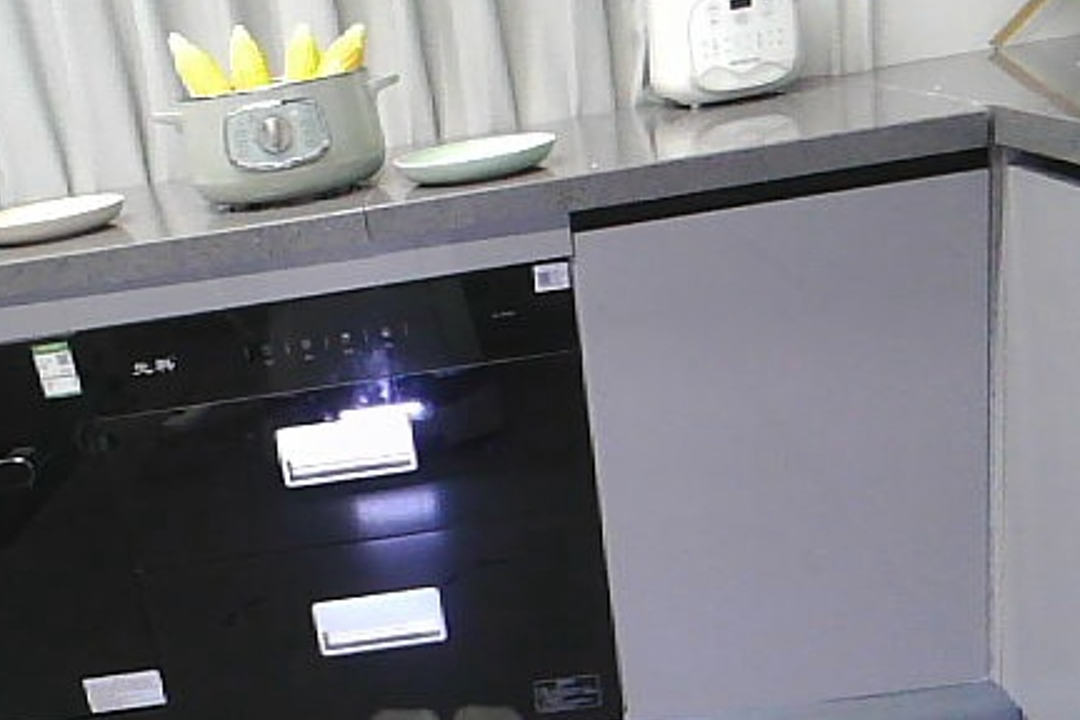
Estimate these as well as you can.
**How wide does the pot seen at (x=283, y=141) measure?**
12 cm or so.

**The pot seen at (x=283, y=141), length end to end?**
It measures roughly 23 cm.

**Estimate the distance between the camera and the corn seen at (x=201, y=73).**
I'd say 153 cm.

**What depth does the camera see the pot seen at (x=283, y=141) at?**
Roughly 143 cm.

